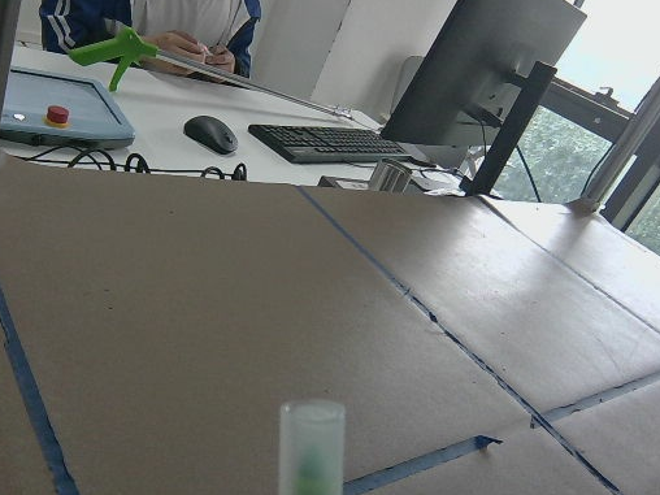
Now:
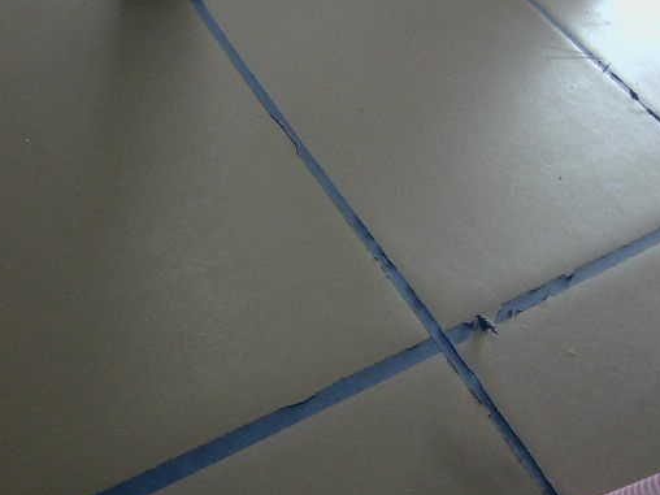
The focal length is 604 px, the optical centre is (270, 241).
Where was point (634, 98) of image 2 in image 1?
[433, 320]
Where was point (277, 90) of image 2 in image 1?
[13, 280]
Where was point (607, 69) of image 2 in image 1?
[408, 293]
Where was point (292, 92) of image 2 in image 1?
[31, 284]
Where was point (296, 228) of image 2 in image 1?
out of view
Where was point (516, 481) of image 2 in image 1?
out of view
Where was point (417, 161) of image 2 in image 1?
[155, 361]
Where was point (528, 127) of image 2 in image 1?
[303, 338]
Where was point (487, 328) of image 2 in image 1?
out of view
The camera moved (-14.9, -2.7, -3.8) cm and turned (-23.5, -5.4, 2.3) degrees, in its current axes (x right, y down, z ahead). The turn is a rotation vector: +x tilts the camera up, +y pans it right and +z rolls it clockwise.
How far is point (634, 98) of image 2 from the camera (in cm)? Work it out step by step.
Same point in image 1: (433, 320)
Lens distortion: small
Without the rotation = (433, 320) rotated by (23.5, 5.4, -2.3) degrees = (502, 57)
Disparity in x = 502 - 634 = -132 px
Pixels from centre = 502 - 270 = 232 px
Depth = (focal length * move right - pixels from centre * move ahead) / disparity = (604 * (-14.9) - 232 * (-3.8)) / (-132) = (-8999.6 - (-881.6)) / (-132) = -8118 / (-132) = 61.5 cm
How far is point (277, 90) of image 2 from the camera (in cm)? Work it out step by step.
Same point in image 1: (13, 280)
Lens distortion: small
Without the rotation = (13, 280) rotated by (23.5, 5.4, -2.3) degrees = (63, 36)
Disparity in x = 63 - 277 = -214 px
Pixels from centre = 63 - 270 = -207 px
Depth = (focal length * move right - pixels from centre * move ahead) / disparity = (604 * (-14.9) - (-207) * (-3.8)) / (-214) = (-8999.6 - 786.6) / (-214) = -9786.2 / (-214) = 45.7 cm
